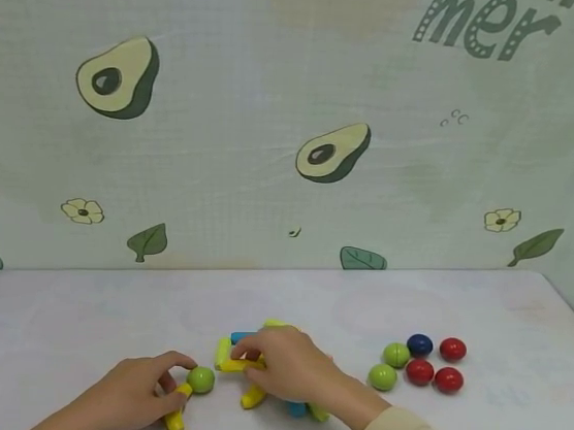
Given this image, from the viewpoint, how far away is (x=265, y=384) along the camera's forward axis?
49.7 centimetres

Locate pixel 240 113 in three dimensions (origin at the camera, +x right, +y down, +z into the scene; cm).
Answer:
(-5.6, -13.3, 58.5)

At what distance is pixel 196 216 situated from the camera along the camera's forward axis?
2.263 ft

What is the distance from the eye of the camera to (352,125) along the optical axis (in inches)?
24.22

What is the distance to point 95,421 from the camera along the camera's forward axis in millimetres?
415

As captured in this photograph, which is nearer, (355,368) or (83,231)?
(355,368)

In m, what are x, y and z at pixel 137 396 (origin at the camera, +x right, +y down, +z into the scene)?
(-0.155, 0.209, 0.463)

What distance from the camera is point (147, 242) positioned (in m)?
0.719

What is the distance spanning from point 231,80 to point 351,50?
137 millimetres

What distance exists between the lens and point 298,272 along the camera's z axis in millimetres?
784

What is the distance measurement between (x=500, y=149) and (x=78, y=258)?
65.0 centimetres

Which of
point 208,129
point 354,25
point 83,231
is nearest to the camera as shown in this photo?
point 354,25

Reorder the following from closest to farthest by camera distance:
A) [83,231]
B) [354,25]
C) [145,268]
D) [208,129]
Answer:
[354,25] → [208,129] → [83,231] → [145,268]

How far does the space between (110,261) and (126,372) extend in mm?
305

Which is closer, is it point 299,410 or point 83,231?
point 299,410

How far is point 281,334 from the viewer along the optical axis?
0.516 m

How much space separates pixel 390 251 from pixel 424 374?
24.7cm

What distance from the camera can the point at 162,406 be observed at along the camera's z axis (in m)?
0.481

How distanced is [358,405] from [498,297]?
1.425 ft

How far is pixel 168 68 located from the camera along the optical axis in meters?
0.537

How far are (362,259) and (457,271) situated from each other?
6.72 inches

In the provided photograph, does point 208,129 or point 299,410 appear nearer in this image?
point 299,410

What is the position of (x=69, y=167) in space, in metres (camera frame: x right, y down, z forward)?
(-0.284, -0.068, 0.615)
